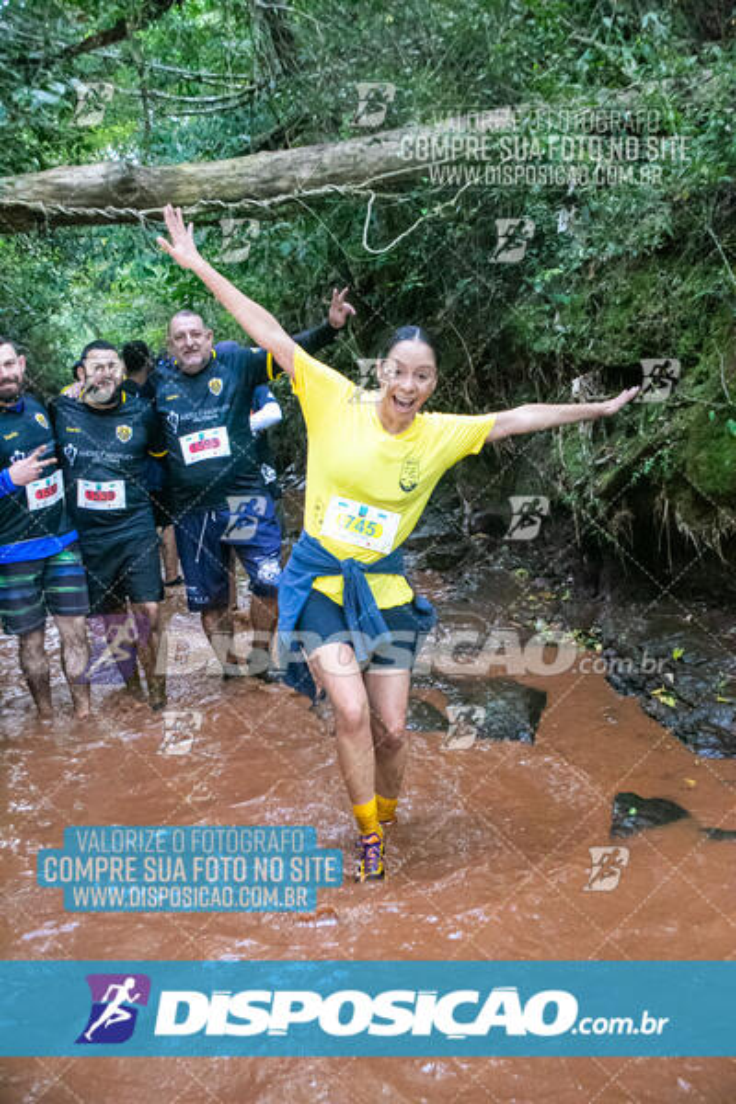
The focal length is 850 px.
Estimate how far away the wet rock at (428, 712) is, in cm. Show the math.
Opposite edges: (407, 722), (448, 722)
Physical size ≈ 22.5 cm
Apparent size = 448 - 407 = 41 px
Distance = focal length * physical size / apparent size = 850 * 22.5 / 41 = 466.5 cm
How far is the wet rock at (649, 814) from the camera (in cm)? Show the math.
Opposite edges: (610, 814), (688, 814)
Physical size ≈ 32.4 cm
Apparent size = 688 - 610 = 78 px
Distance = focal length * physical size / apparent size = 850 * 32.4 / 78 = 353.1 cm
